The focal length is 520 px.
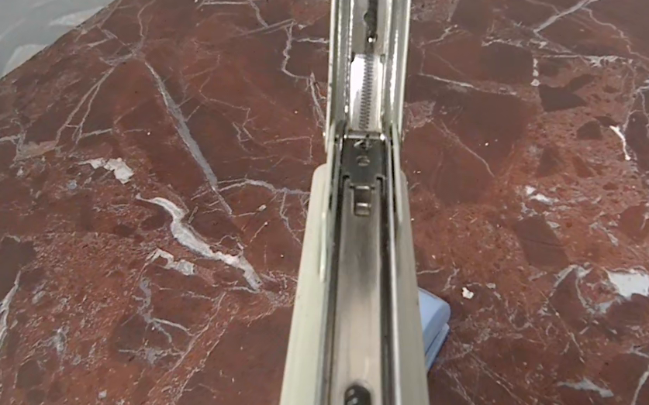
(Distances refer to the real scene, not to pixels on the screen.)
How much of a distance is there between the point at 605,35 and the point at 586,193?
0.140m

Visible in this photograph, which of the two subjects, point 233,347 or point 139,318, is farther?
point 139,318

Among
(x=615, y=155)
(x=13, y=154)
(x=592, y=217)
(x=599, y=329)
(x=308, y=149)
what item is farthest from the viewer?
(x=13, y=154)

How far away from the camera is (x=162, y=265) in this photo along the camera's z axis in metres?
0.326

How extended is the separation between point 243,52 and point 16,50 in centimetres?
29.3

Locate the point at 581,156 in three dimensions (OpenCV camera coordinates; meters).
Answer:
(0.151, -0.025, 0.301)

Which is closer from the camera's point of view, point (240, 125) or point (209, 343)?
point (209, 343)

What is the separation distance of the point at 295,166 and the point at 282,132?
0.036m

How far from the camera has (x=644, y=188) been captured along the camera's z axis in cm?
27.8

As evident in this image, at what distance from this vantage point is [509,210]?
0.290m

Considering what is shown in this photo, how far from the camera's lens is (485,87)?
13.97 inches

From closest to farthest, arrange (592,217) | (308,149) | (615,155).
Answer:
1. (592,217)
2. (615,155)
3. (308,149)

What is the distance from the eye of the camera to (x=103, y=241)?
1.149 feet

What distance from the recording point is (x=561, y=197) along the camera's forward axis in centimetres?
28.7

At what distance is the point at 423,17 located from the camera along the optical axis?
42.1cm

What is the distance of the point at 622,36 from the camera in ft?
1.166

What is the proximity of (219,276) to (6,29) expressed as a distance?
1.408 feet

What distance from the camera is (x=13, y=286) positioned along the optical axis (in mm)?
345

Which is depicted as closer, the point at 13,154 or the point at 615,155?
the point at 615,155

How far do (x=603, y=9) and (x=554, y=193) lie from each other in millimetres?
174

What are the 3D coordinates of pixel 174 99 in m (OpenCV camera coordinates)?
(-0.121, -0.078, 0.431)

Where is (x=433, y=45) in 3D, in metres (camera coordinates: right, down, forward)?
(0.084, -0.113, 0.397)

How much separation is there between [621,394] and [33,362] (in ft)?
0.996
